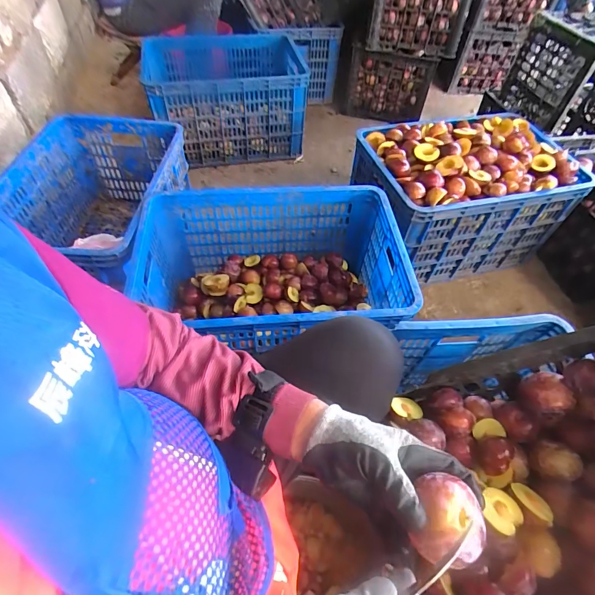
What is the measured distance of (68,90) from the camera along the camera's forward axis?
1.42m

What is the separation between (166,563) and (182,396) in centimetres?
15.1

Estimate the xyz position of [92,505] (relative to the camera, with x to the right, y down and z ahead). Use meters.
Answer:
(-0.110, 0.111, 0.201)

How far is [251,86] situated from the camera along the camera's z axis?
3.888 feet

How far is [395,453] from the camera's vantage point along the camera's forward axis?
322 mm

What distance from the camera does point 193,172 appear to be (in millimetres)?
1345

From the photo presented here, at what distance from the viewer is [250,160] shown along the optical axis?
1.41 metres

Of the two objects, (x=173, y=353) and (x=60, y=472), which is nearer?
(x=60, y=472)

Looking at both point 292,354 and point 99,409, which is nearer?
point 99,409

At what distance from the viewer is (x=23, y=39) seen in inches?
43.36

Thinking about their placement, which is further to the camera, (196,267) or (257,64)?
(257,64)

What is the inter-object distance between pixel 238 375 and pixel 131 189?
102.6 centimetres

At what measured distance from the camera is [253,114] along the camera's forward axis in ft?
4.20

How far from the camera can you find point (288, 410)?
35.6cm

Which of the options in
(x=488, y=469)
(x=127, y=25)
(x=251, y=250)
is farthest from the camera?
(x=127, y=25)

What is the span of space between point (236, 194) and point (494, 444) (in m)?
0.69

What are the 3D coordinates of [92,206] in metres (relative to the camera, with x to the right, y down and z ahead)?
(-0.646, -0.287, 1.187)

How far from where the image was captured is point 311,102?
167.7 cm

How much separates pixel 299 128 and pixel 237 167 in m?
0.27

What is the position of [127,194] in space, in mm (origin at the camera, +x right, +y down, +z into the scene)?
(-545, -328, 1202)

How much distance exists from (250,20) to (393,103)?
64.4cm

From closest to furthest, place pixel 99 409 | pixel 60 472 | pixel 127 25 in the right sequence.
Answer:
pixel 60 472 → pixel 99 409 → pixel 127 25

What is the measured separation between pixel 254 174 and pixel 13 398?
136.4 centimetres
